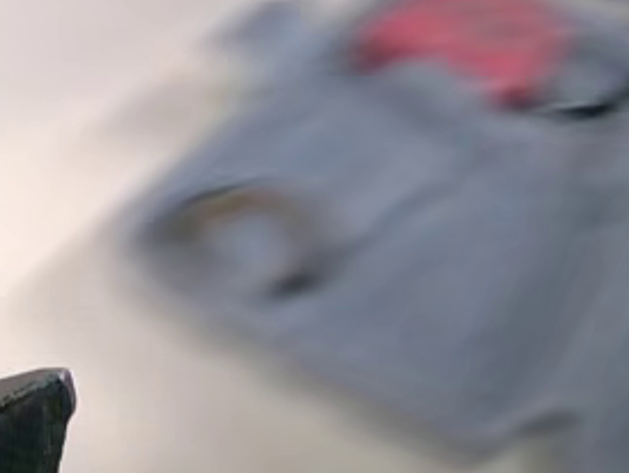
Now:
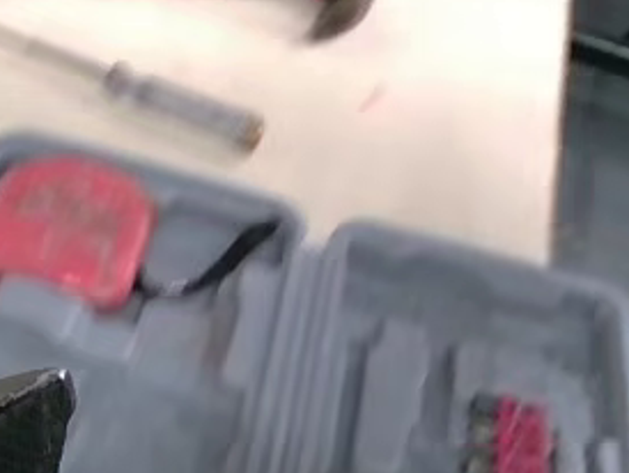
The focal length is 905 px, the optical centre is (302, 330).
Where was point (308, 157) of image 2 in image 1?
out of view
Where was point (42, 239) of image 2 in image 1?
[448, 33]
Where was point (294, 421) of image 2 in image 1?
out of view
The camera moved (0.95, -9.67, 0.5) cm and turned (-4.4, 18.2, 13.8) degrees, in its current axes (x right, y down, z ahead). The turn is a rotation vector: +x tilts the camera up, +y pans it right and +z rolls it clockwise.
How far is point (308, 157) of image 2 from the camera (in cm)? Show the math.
Same point in image 1: out of view, so can't triangulate
Estimated depth ~ 37.9 cm
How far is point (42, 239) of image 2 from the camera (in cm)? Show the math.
Same point in image 1: (448, 33)
Lens distortion: small
Without the rotation = (448, 33) rotated by (4.4, -18.2, -13.8) degrees = (73, -42)
Shift in y = -42 - 239 = -281 px
Pixels from centre = -42 - 330 = -372 px
Depth = (focal length * move down - pixels from centre * move ahead) / shift = (905 * (-9.67) - (-372) * 0.5) / (-281) = (-8751.35 - (-186)) / (-281) = -8565.35 / (-281) = 30.5 cm
